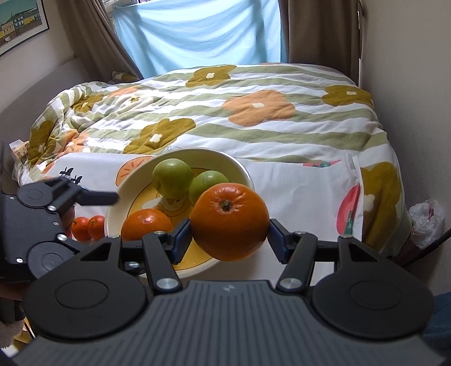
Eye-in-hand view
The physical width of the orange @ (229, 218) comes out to 49 mm.
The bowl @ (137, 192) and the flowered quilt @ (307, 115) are 650 mm apart.
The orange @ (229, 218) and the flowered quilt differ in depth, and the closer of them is the orange.
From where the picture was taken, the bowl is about 305 mm away.
